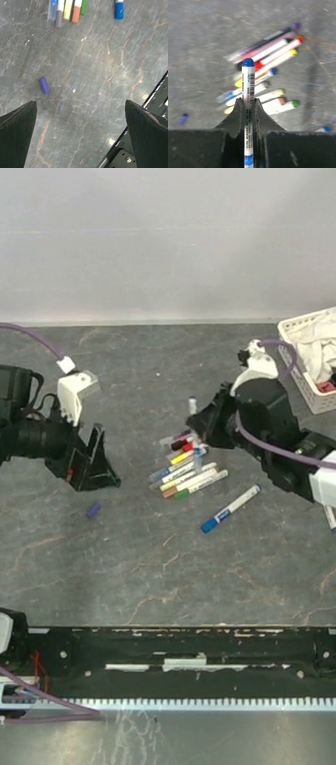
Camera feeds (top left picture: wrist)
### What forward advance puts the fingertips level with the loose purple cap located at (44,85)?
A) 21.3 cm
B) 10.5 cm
B

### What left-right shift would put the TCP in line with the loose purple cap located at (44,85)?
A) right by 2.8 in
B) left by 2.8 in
B

